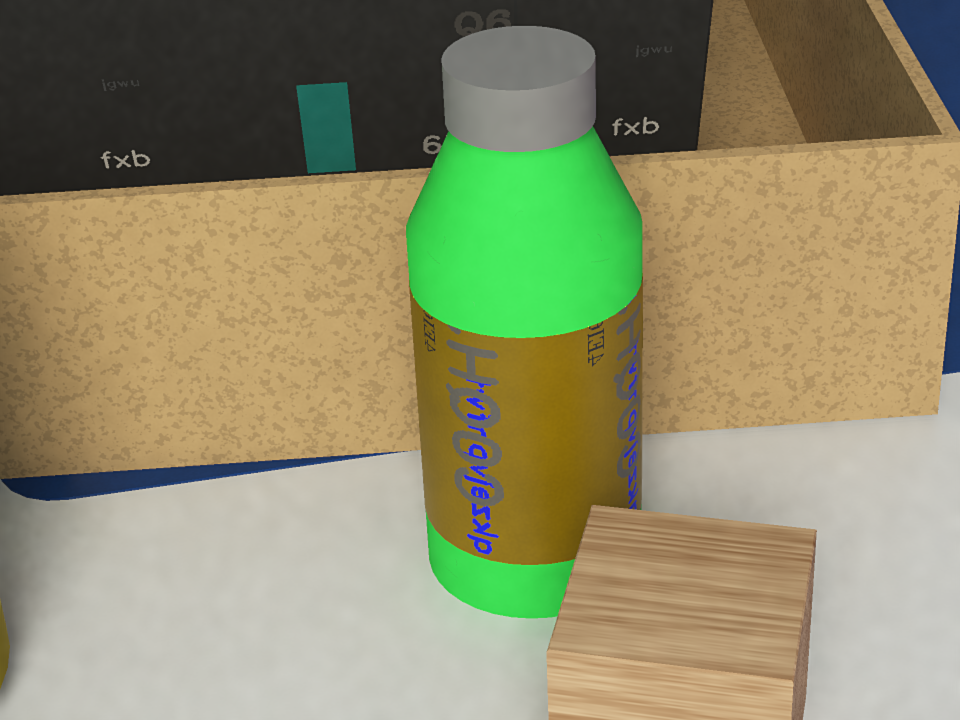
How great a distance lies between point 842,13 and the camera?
547 mm

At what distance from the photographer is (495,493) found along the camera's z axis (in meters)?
0.416

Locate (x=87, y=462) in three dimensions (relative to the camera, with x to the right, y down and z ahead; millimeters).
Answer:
(-95, 25, 483)

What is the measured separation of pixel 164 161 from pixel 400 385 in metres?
0.125

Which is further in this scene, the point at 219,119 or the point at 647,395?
the point at 219,119

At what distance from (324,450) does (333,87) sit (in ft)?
0.363

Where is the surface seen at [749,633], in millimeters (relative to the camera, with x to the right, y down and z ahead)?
(49, 50, 360)

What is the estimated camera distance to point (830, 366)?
48.0 centimetres

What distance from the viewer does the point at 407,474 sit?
0.479m

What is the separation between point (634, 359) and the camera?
0.413 m

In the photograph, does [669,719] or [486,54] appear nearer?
[669,719]

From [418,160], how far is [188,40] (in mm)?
79

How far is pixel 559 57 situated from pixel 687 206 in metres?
0.079

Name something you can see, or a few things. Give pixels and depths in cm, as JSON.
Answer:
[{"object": "block", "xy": [683, 620], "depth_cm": 36.3}]

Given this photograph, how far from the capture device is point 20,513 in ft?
1.551

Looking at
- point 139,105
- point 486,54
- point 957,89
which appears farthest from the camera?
point 957,89

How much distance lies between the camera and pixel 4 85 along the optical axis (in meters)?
0.530

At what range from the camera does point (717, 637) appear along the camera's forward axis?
1.178ft
